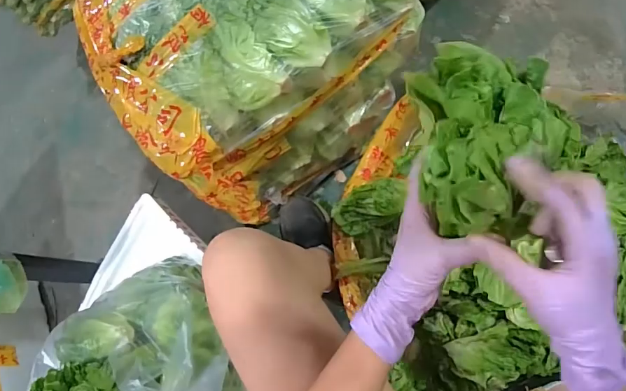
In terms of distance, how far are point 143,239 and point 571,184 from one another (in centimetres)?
78.8

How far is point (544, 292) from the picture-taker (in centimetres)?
22.7

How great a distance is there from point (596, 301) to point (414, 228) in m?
0.15

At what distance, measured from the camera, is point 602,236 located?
217 millimetres

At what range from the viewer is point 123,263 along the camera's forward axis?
845 millimetres

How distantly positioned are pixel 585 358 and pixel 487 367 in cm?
41.8

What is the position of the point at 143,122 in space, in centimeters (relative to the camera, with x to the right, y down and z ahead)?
(-21.9, -9.4, 51.2)

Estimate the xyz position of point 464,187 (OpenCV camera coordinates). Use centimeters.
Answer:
(8.5, -0.5, 23.4)

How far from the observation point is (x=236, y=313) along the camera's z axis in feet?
1.27

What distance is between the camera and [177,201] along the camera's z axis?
0.99 m

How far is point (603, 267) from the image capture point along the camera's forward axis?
21.5 centimetres

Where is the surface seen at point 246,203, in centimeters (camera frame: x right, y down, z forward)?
(-12.2, 1.3, 78.5)

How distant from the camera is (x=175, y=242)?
31.26 inches

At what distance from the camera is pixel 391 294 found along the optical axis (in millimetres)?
339

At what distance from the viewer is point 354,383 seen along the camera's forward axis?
1.110ft
